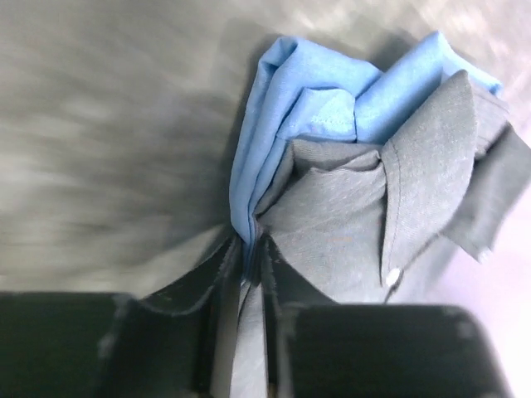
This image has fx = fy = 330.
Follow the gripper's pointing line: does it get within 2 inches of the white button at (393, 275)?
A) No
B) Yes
A
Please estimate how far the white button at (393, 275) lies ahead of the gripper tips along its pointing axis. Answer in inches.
0.4 inches
